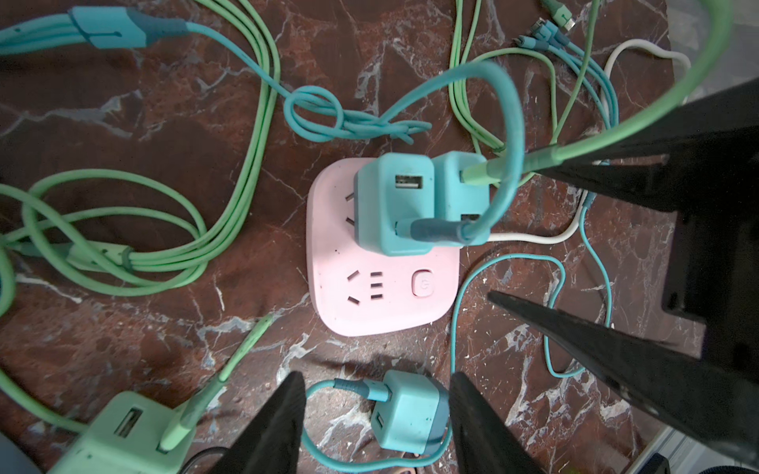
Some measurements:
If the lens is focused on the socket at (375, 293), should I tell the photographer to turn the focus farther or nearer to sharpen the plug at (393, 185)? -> Nearer
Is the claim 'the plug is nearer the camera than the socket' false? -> No
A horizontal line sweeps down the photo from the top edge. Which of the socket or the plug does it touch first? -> The plug
